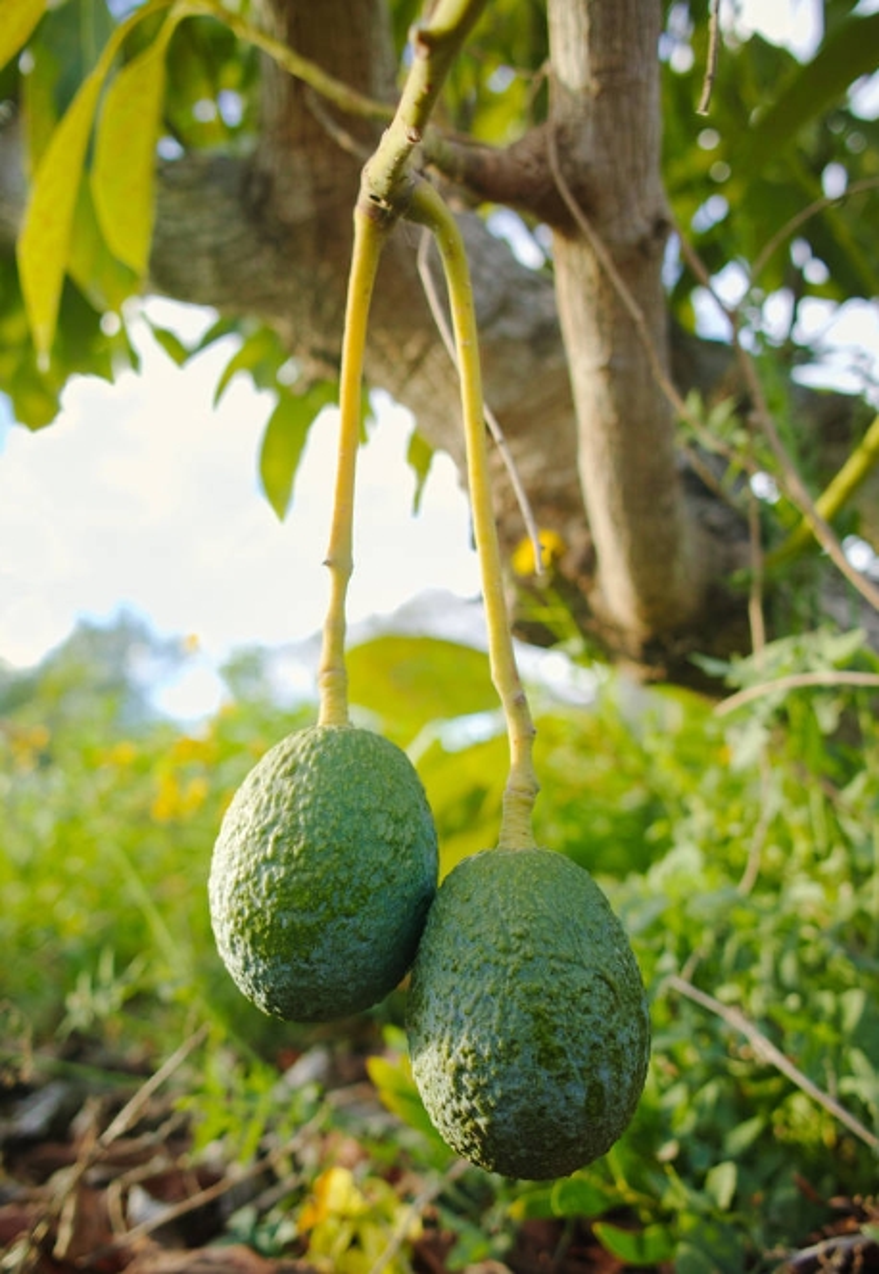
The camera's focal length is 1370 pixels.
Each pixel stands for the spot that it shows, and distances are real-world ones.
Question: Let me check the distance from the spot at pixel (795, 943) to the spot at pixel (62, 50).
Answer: 0.650 metres.

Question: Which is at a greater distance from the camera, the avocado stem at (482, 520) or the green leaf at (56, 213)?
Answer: The green leaf.

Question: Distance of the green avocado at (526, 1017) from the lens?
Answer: 0.371 metres.

